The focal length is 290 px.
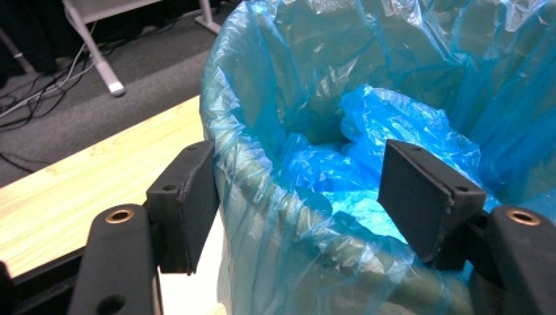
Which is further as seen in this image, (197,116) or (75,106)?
(75,106)

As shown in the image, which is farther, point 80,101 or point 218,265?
point 80,101

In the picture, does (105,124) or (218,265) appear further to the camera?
(105,124)

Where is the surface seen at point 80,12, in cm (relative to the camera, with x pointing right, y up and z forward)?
(-107.1, 78.8, 153.0)

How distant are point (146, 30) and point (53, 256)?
2.09 metres

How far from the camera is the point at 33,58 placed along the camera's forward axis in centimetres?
158.7

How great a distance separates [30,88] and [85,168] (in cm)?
172.1

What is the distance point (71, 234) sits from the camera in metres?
0.29

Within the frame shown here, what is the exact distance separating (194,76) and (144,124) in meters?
1.33

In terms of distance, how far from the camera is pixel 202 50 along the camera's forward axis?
1.80 metres

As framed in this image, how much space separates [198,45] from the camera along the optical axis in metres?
1.85

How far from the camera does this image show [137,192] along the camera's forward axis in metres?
0.32

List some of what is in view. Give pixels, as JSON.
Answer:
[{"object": "blue plastic bag", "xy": [391, 120]}]

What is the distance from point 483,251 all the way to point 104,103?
1749 mm

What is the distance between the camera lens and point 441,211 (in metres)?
0.07

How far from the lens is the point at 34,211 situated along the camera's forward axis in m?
0.31

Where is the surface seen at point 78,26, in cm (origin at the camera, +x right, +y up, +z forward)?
(-107.3, 70.2, 151.3)

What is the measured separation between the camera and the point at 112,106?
1.47 metres
